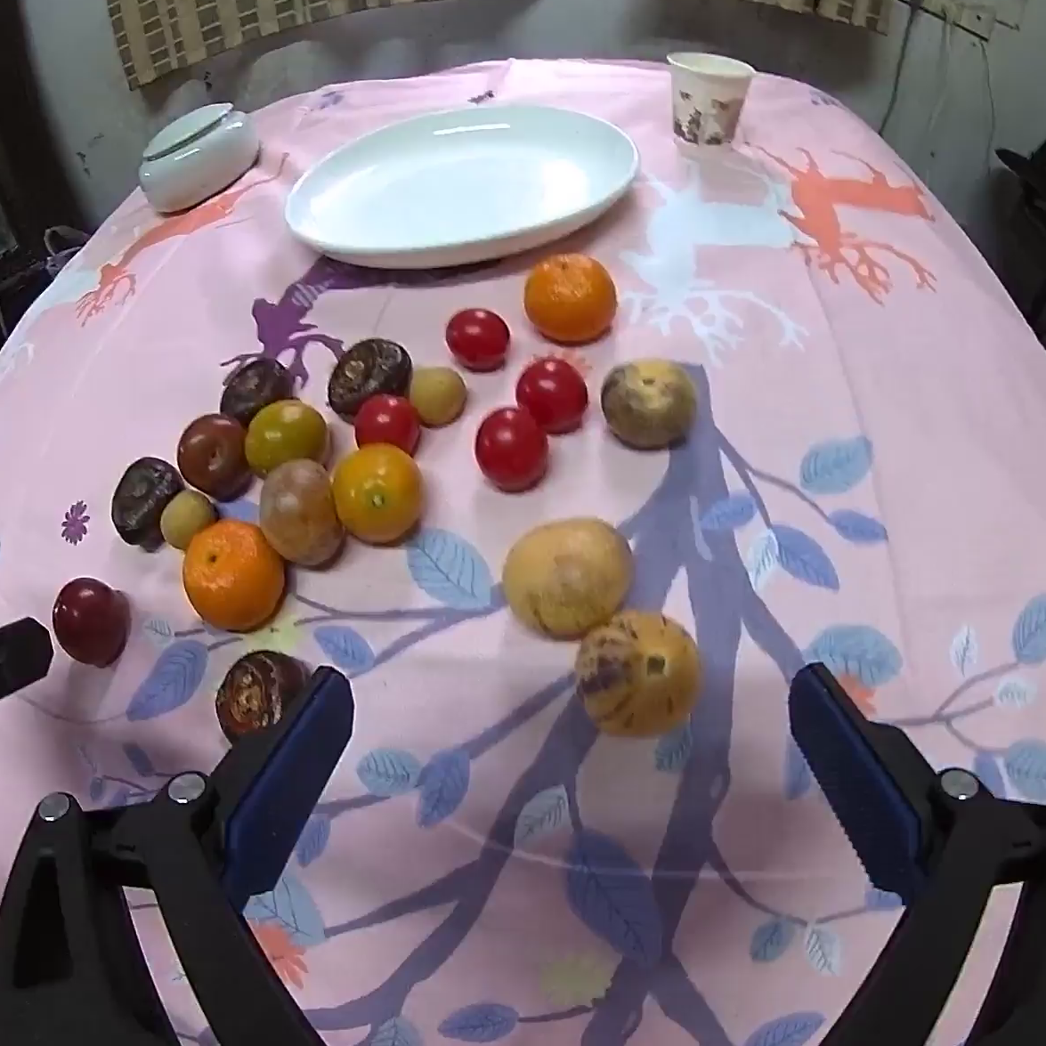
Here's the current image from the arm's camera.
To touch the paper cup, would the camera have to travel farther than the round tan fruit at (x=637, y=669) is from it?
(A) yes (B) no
A
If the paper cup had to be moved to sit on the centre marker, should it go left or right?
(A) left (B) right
A
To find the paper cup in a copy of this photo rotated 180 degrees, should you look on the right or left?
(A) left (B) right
A
